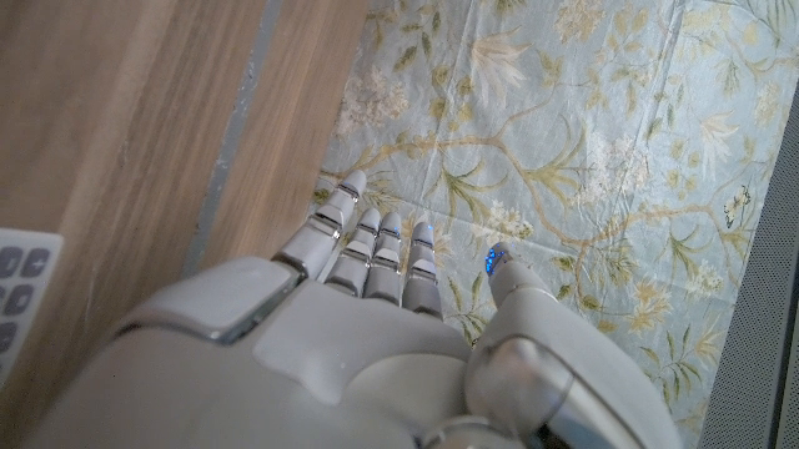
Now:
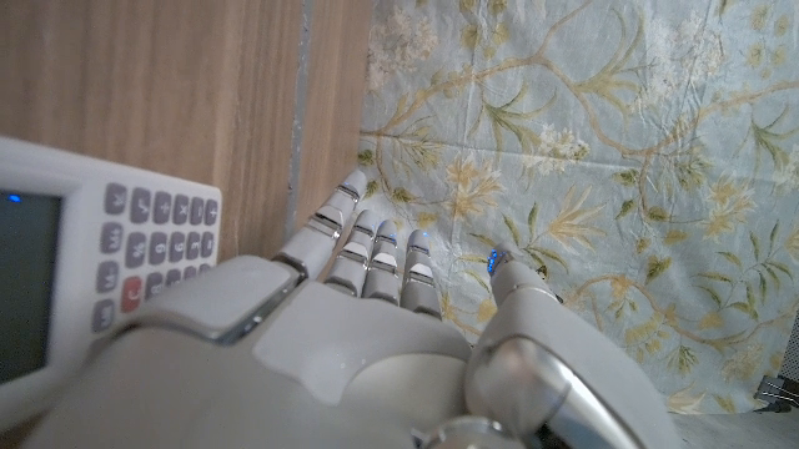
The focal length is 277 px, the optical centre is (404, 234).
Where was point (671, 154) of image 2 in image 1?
[603, 248]
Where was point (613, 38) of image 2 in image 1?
[561, 138]
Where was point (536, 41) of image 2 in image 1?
[495, 126]
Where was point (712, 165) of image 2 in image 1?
[637, 265]
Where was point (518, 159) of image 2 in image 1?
[468, 227]
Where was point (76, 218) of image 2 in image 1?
out of view
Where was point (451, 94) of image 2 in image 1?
[413, 155]
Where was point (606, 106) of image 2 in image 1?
[550, 195]
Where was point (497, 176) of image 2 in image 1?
[447, 240]
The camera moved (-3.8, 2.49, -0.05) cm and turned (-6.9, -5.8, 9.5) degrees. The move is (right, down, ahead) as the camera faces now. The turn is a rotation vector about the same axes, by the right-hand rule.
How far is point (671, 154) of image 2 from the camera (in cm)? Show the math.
Match in image 1: (603, 248)
Lens distortion: small
With the camera's turn undone = (603, 248) rotated by (6.9, 5.8, -9.5) degrees = (648, 176)
Parallax in x = 648 - 671 = -23 px
Pixels from centre = 648 - 404 = 244 px
Depth = (focal length * move right - pixels from centre * move ahead) / parallax = (277 * (-3.8) - 244 * (-0.05)) / (-23) = (-1052.6 - (-12.2)) / (-23) = -1040.4 / (-23) = 45.2 cm
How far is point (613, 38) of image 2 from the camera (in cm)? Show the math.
Match in image 1: (561, 138)
Lens distortion: small, but non-square pixels can throw off triangulation
Estimated depth ≈ 41.2 cm
